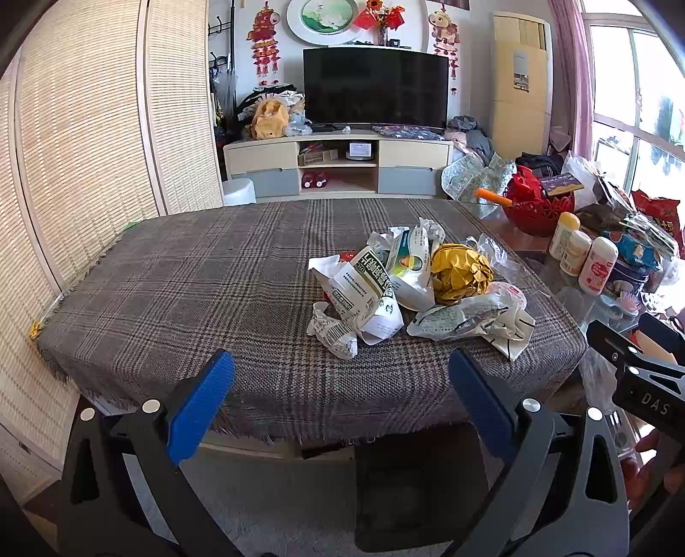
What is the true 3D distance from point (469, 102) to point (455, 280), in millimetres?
2197
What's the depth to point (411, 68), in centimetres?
142.9
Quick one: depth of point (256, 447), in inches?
17.6
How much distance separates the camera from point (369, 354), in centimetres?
27.5
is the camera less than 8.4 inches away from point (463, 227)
no
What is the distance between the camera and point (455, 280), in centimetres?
28.4
